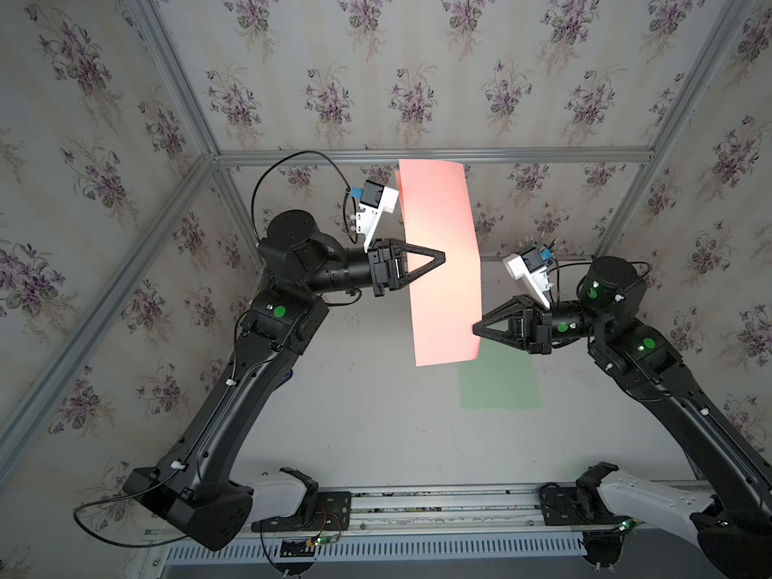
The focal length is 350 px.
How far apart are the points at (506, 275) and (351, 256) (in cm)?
22.6
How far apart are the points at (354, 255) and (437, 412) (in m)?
0.558
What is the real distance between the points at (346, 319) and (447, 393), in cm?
37.8
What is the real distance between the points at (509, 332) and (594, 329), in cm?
11.9
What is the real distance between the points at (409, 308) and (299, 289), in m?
0.153
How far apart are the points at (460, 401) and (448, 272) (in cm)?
51.6
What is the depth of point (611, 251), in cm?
122.2
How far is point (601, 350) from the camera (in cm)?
47.3
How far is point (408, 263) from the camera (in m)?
0.500
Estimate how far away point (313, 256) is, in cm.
42.8
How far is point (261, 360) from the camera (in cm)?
41.5
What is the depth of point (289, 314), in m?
0.432
